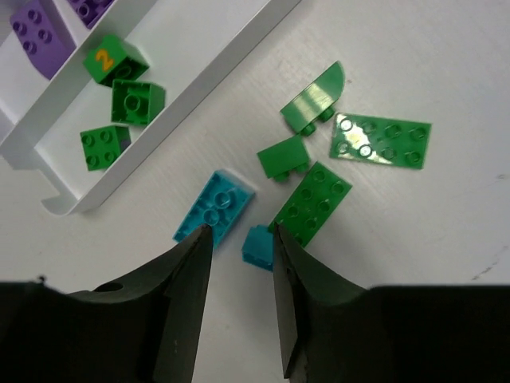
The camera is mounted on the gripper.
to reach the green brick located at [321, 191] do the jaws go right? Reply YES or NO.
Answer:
YES
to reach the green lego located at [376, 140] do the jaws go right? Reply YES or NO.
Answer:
YES
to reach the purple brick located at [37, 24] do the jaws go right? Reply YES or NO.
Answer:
NO
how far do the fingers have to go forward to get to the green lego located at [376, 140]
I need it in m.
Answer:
0.08 m forward.
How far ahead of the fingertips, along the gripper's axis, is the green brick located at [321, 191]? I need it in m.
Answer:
Looks like 0.06 m.
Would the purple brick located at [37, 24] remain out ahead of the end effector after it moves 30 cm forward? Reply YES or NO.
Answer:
NO
